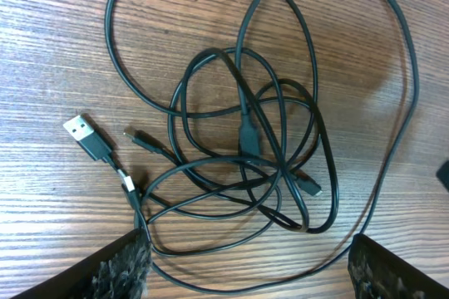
- Is the black USB plug located at (91, 140) on the gripper's right or left side?
- Left.
- How far in the gripper's pointing direction does the black USB plug located at (91, 140) lie beyond the fingertips (inches)? A rough figure will do.
- 3 inches.
